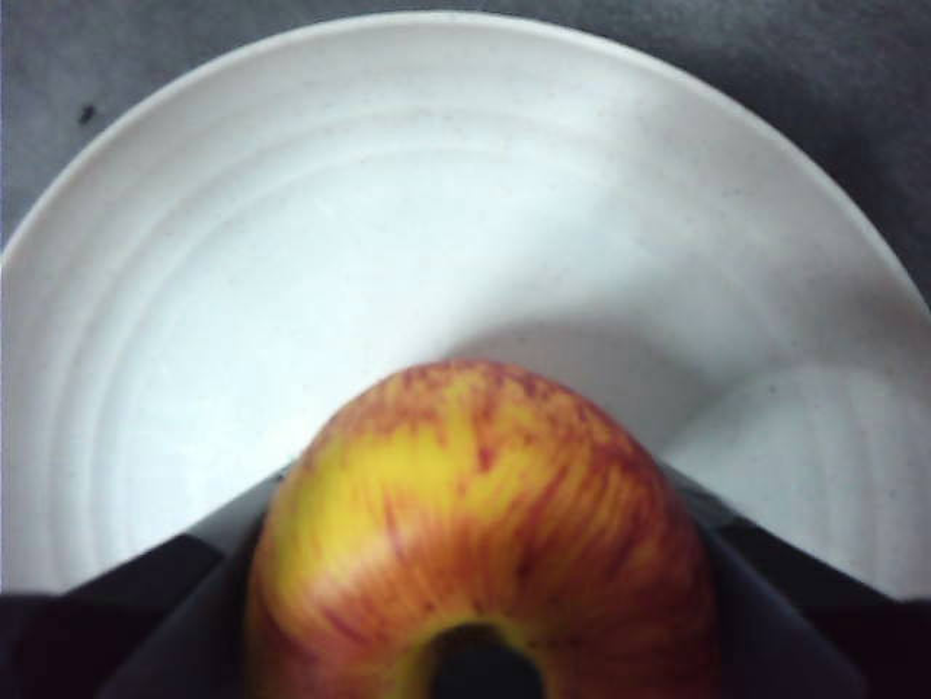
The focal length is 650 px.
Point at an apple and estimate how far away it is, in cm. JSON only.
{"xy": [473, 503], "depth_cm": 7.7}
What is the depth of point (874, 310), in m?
0.111
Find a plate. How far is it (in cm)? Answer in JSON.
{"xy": [357, 200], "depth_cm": 13.5}
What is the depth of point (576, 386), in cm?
13.7
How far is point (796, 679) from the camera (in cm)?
8.1
